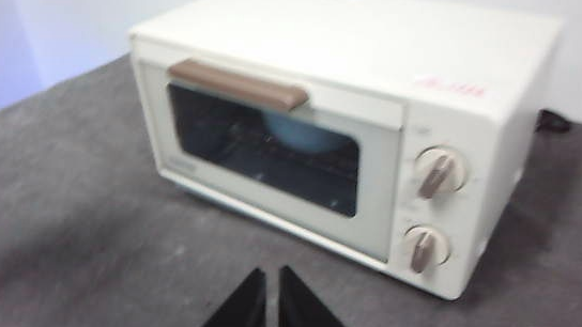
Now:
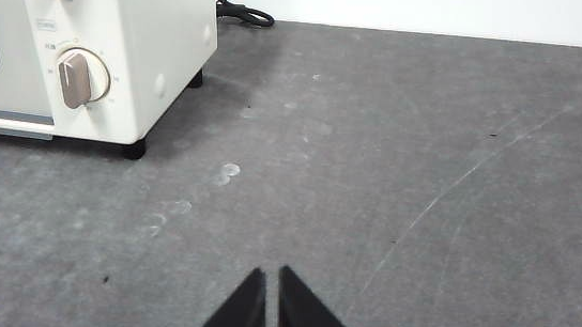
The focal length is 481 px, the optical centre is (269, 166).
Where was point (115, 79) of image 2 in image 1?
[454, 256]
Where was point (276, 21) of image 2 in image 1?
[572, 124]
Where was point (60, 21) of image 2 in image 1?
[422, 208]
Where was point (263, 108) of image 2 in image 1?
[563, 256]
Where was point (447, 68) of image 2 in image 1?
out of view
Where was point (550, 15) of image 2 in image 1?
out of view
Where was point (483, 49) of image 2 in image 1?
out of view
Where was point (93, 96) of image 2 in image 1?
[432, 264]
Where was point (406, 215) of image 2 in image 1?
out of view
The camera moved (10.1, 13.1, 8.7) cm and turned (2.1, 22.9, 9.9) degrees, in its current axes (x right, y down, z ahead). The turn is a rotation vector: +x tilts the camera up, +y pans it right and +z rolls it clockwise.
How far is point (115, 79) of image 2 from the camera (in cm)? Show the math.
Match in image 1: (454, 256)
Lens distortion: small
With the camera's turn undone = (454, 256) rotated by (-2.1, -22.9, -9.9) degrees = (268, 252)
Parallax in y = 252 - 79 = 173 px
Pixels from centre = 252 - 166 = 86 px
Depth = (focal length * move down - pixels from centre * move ahead) / parallax = (481 * 13.1 - 86 * 8.7) / 173 = (6301.1 - 748.2) / 173 = 5552.9 / 173 = 32.1 cm
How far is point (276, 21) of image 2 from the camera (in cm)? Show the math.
Match in image 1: (572, 124)
Lens distortion: small
With the camera's turn undone = (572, 124) rotated by (-2.1, -22.9, -9.9) degrees = (340, 118)
Parallax in y = 118 - 21 = 97 px
Pixels from centre = 118 - 166 = -48 px
Depth = (focal length * move down - pixels from centre * move ahead) / parallax = (481 * 13.1 - (-48) * 8.7) / 97 = (6301.1 - (-417.6)) / 97 = 6718.7 / 97 = 69.3 cm
